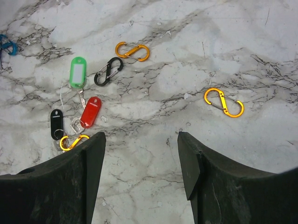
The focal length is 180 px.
Measure the straight-line distance from the red key tag at 90,112 to the orange S-clip at 133,51. [inches]
about 4.2 inches
